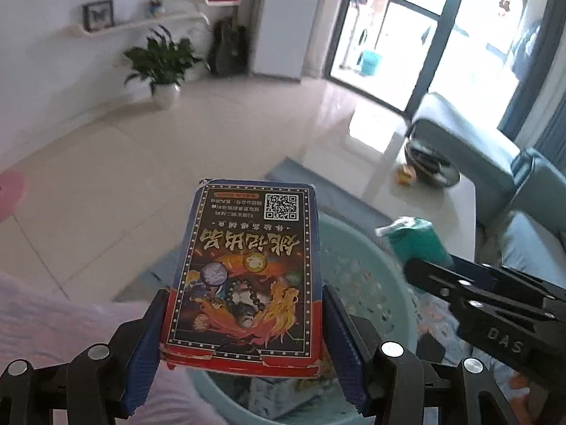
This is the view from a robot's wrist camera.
Q: In the real world, how wide is the printed card box? Measure in inches.
A: 2.2 inches
Q: What's the camera depth reading for the printed card box? Measure in inches.
A: 4.4 inches
